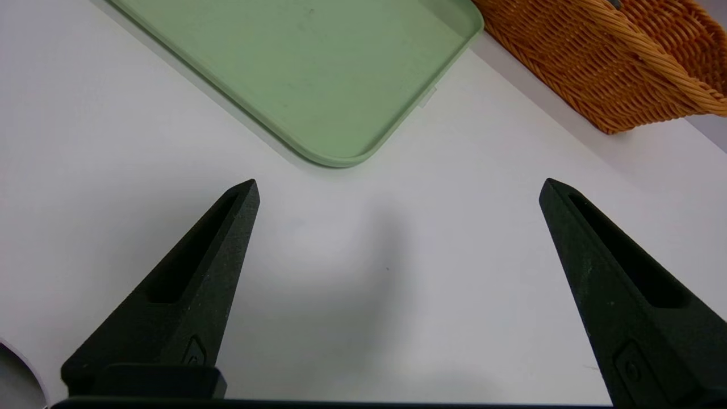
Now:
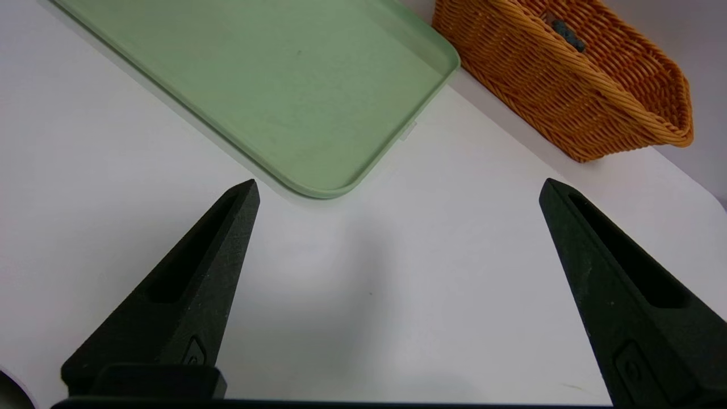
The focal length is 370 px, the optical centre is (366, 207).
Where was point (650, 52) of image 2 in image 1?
[692, 13]
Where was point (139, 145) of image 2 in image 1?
[141, 108]
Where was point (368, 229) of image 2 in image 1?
[385, 201]
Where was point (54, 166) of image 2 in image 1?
[50, 128]
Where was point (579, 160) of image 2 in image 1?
[607, 132]
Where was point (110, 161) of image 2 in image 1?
[110, 124]
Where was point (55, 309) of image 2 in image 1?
[56, 281]
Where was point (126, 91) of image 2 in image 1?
[126, 49]
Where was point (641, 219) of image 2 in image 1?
[671, 195]
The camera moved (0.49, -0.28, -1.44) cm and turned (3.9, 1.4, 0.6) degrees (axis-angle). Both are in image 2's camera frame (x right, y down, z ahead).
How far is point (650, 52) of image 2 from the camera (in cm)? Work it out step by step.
Match in image 1: (692, 13)
Lens distortion: small
Corrected for the turn = (692, 13) rotated by (-3.9, -1.4, -0.6) degrees = (664, 44)
Disparity in x = 664 - 650 = 14 px
Pixels from centre = 664 - 366 = 298 px
Depth = (focal length · move right - pixels from centre · move ahead) / disparity = (370 · 0.49 - 298 · (-1.44)) / 14 = (181.3 - (-429.12)) / 14 = 610.42 / 14 = 43.6 cm
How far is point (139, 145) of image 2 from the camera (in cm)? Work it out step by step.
Match in image 1: (141, 108)
Lens distortion: small
Corrected for the turn = (141, 108) rotated by (-3.9, -1.4, -0.6) degrees = (131, 136)
Disparity in y = 136 - 145 = -9 px, too small to triangulate
Depth ≈ 20.8 cm
